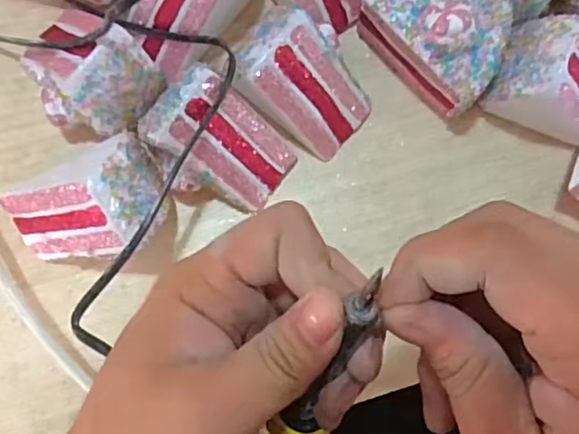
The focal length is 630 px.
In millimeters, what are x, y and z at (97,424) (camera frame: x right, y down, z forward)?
(-60, 65, 198)

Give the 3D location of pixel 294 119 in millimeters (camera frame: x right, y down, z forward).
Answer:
(4, -60, 384)

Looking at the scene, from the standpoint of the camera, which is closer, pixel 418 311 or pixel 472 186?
pixel 418 311

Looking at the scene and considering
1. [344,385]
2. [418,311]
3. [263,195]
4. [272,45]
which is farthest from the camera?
[263,195]

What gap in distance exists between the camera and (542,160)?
41.7 cm

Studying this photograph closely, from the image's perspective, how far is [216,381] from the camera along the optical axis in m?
0.191

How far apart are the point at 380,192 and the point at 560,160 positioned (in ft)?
0.400

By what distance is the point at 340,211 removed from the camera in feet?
1.354

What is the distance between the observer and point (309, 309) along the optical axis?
19.6 cm

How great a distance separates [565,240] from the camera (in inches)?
7.16

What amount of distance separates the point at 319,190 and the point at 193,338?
0.730 ft

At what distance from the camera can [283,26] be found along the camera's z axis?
0.355 meters

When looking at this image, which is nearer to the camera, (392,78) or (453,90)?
(453,90)

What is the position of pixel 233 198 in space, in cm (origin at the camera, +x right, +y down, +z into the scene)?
(-3.5, -1.2, 39.0)

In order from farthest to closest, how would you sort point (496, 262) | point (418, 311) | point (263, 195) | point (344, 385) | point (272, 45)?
1. point (263, 195)
2. point (272, 45)
3. point (344, 385)
4. point (418, 311)
5. point (496, 262)

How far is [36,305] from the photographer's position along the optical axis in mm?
391

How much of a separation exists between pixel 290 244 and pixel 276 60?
0.182 meters

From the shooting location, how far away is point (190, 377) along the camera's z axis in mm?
189

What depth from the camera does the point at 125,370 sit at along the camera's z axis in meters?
0.197

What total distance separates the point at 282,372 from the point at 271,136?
21.4 cm

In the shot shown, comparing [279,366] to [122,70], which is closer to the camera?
[279,366]

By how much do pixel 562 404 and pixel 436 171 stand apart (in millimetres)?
263

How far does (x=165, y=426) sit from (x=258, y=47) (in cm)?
23.7
